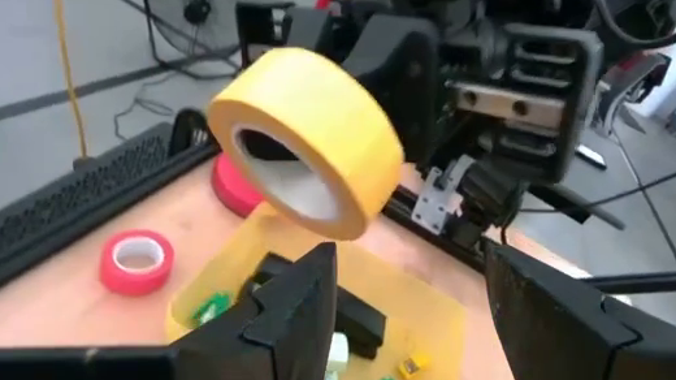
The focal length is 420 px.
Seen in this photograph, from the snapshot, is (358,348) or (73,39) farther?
(73,39)

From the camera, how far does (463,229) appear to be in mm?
615

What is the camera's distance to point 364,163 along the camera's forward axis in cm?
11.9

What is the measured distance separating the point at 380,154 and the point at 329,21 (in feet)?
0.30

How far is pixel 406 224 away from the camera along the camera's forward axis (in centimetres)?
63.8

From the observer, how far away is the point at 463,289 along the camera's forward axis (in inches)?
22.97

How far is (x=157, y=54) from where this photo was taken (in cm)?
248.1

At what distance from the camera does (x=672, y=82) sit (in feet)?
15.64

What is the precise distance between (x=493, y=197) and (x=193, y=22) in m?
2.24

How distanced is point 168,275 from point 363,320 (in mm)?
194

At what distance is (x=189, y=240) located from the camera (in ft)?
1.55

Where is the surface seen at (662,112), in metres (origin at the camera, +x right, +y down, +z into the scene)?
(4.054, -0.965, 4.909)

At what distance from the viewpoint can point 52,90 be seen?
189.3 centimetres

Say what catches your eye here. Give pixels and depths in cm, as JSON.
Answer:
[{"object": "yellow tape", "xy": [308, 139], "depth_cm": 11.2}]

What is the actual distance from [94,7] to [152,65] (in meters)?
0.68

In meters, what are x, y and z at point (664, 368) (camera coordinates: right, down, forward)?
(0.039, 0.021, 0.047)

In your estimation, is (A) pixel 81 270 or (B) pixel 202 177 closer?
(A) pixel 81 270

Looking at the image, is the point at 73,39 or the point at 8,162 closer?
the point at 8,162
